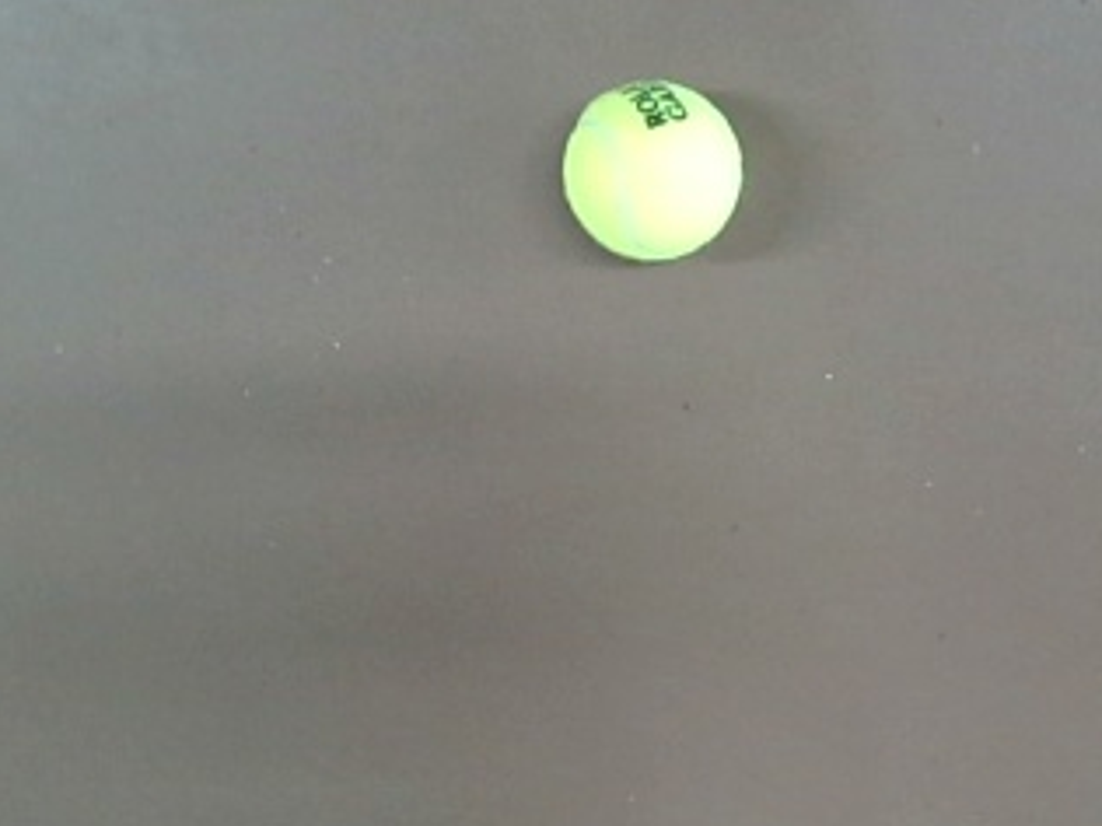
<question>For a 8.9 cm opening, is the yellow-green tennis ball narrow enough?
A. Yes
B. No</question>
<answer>A</answer>
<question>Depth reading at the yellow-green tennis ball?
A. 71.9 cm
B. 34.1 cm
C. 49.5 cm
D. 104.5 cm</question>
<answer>C</answer>
